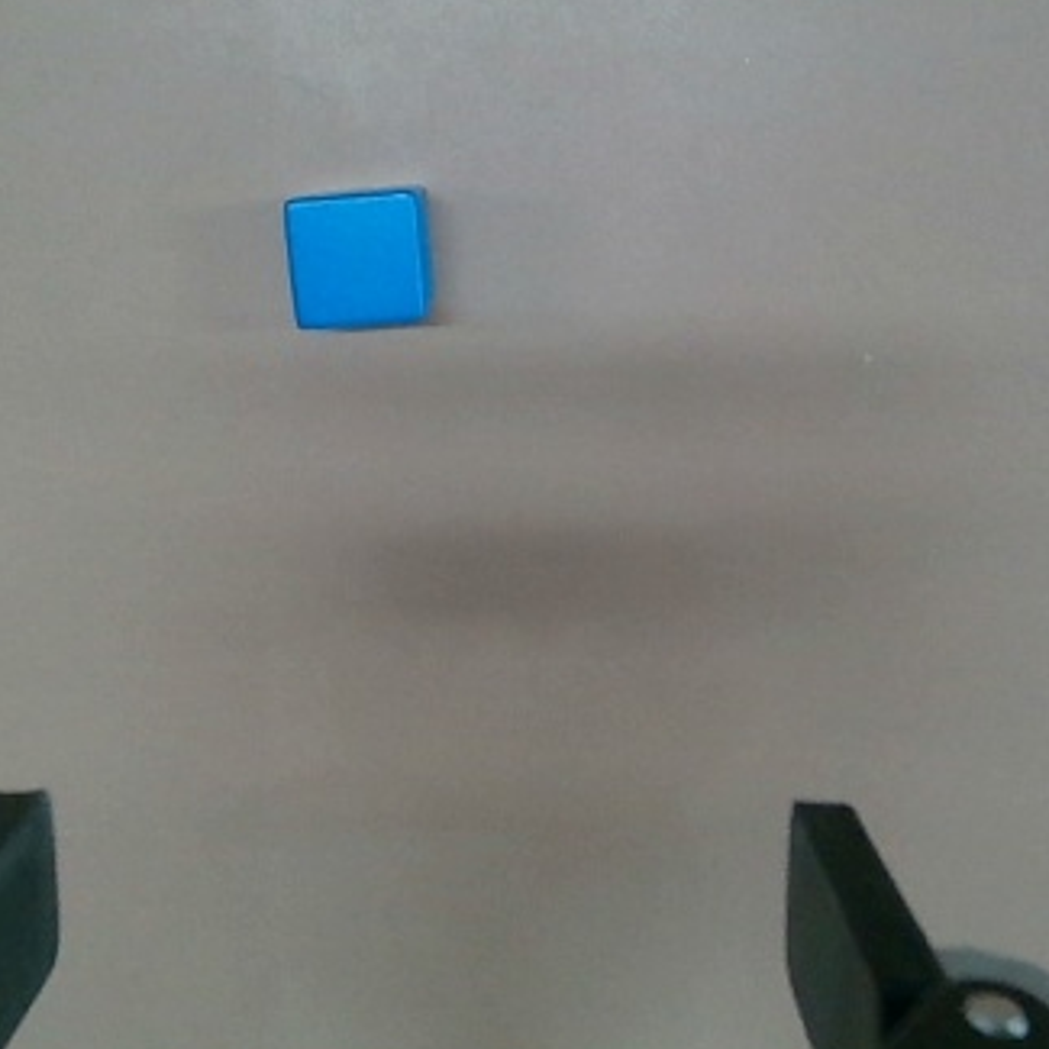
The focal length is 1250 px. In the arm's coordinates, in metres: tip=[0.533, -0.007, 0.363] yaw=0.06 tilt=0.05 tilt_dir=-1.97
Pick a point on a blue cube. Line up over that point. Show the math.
Blue cube: at (356, 259)
Where the gripper would land: (501, 373)
Offset right in the picture ≈ -0.052 m
Offset up in the picture ≈ 0.052 m
Picture right, in the arm's axes = (cos(yaw), sin(yaw)) = (cos(0.06), sin(0.06)) = (0.998, 0.060)
Picture up, in the arm's axes = (-sin(yaw), cos(yaw)) = (-0.060, 0.998)
Move = offset right × picture right + offset up × picture up = -0.052 × (0.998, 0.060) + 0.052 × (-0.060, 0.998) = (-0.055, 0.049) m
New position = tip + move = (0.533, -0.007) + (-0.055, 0.049) = (0.478, 0.042) m
Length of the move = √((-0.055)² + 0.049²) = 0.074 m
Lined up before moving (within 0.02 m)? 0.074 ≥ 0.02, so no
